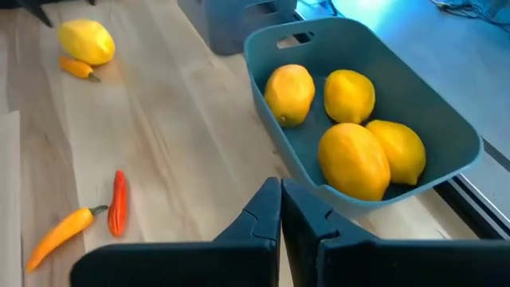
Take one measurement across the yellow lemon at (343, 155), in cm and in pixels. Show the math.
True size ~ 6.6 cm
Endpoints: (319, 143), (389, 177)
Size in the image = sqrt((389 - 319)**2 + (177 - 143)**2) = 78 px
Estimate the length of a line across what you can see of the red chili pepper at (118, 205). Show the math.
True size ~ 5.8 cm
Endpoints: (115, 236), (122, 171)
Size in the image = sqrt((122 - 115)**2 + (236 - 171)**2) = 65 px
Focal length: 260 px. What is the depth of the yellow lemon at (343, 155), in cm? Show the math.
Depth = focal length * true size / size in the image = 260 * 6.6 / 78 = 22.0 cm
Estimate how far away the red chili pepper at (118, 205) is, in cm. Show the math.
Depth = focal length * true size / size in the image = 260 * 5.8 / 65 = 23.2 cm
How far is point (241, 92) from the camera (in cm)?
32.2
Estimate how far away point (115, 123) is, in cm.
28.0
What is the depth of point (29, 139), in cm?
26.0
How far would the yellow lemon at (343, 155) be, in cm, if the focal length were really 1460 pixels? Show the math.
Depth = focal length * true size / size in the image = 1460 * 6.6 / 78 = 123.5 cm
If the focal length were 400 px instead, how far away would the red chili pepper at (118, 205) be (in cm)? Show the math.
Depth = focal length * true size / size in the image = 400 * 5.8 / 65 = 35.7 cm
